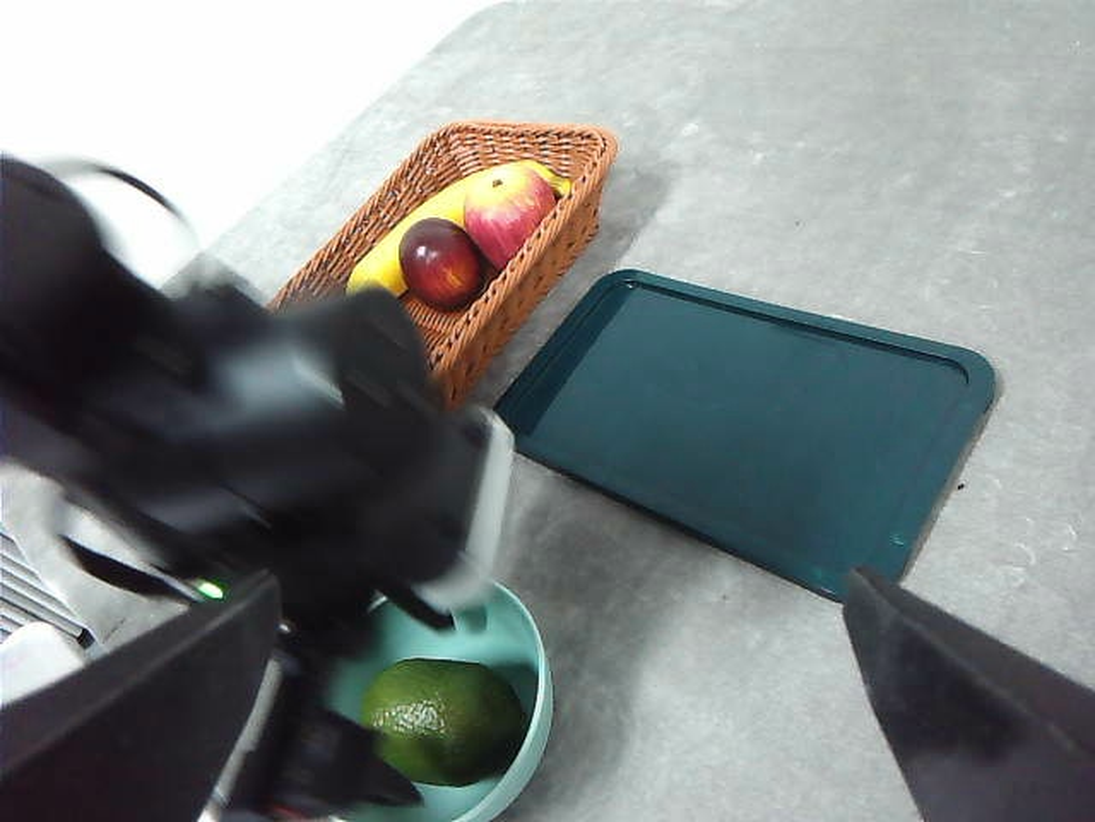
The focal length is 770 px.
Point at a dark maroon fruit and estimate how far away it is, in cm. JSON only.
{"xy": [440, 261], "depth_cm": 54.9}
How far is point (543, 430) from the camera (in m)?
0.494
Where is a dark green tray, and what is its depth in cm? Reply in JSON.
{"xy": [753, 420], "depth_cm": 44.4}
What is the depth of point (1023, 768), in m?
0.081
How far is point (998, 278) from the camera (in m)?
0.454
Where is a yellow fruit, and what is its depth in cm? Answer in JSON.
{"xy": [392, 259], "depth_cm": 58.3}
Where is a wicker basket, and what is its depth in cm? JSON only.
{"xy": [548, 249], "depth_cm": 54.0}
